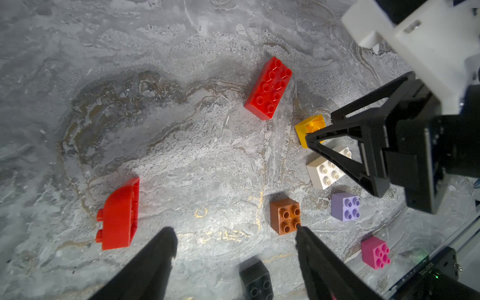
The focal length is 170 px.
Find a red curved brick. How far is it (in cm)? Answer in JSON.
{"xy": [120, 215], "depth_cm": 13.4}
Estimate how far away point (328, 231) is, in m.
0.25
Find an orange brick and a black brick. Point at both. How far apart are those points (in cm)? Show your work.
Orange brick: at (285, 215), depth ≈ 20.2 cm
Black brick: at (256, 280), depth ≈ 19.1 cm
Offset across the image ≈ 7.5 cm
Depth offset = 20.2 − 19.1 = 1.1 cm
Distance = √(offset across the image² + depth offset²) = √(7.5² + 1.1²) = 7.6 cm
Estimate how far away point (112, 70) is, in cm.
15.9
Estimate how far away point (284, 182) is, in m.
0.22
